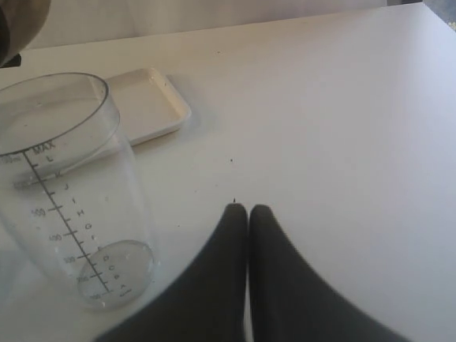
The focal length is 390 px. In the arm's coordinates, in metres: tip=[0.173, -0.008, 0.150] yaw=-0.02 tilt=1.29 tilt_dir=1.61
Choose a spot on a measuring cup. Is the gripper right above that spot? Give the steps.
Measuring cup: pixel (63, 193)
Where the gripper would land: below the image
Error right in the image ≈ -0.103 m
Error up in the image ≈ 0.073 m
Image right, in the arm's axes = (cos(yaw), sin(yaw)) = (cos(-0.02), sin(-0.02)) = (1.000, -0.020)
Image up, in the arm's axes = (-sin(yaw), cos(yaw)) = (0.020, 1.000)
Move = error right × image right + error up × image up = -0.103 × (1.000, -0.020) + 0.073 × (0.020, 1.000) = (-0.102, 0.075) m
Target = tip + move = (0.173, -0.008) + (-0.102, 0.075) = (0.071, 0.067) m
Distance to move = √((-0.102)² + 0.075²) = 0.127 m
Lined up (within 0.02 m)? 0.127 ≥ 0.02, so no
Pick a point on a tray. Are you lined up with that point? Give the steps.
Tray: pixel (152, 103)
Where the gripper would land: below the image
Error right in the image ≈ -0.148 m
Error up in the image ≈ 0.371 m
Image right, in the arm's axes = (cos(yaw), sin(yaw)) = (cos(-0.02), sin(-0.02)) = (1.000, -0.020)
Image up, in the arm's axes = (-sin(yaw), cos(yaw)) = (0.020, 1.000)
Move = error right × image right + error up × image up = -0.148 × (1.000, -0.020) + 0.371 × (0.020, 1.000) = (-0.141, 0.374) m
Target = tip + move = (0.173, -0.008) + (-0.141, 0.374) = (0.032, 0.366) m
Distance to move = √((-0.141)² + 0.374²) = 0.400 m
Lined up (within 0.02 m)? 0.400 ≥ 0.02, so no
